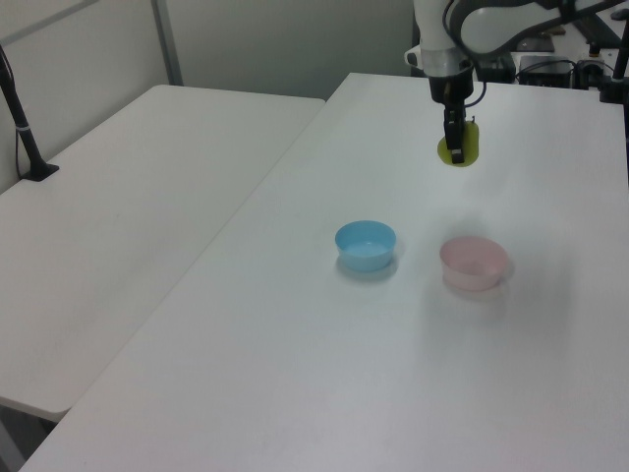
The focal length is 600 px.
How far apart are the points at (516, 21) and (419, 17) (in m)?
0.184
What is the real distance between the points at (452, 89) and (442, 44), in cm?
8.5
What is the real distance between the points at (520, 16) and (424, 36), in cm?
19.3
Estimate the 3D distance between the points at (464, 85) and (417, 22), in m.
0.136
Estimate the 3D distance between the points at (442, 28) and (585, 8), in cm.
22.3
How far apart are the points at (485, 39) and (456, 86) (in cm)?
16.8
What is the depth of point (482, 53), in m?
0.887
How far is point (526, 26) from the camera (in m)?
0.850
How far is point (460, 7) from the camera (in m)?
0.876
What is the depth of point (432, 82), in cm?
104.9
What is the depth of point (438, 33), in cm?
97.9
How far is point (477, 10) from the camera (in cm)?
85.5
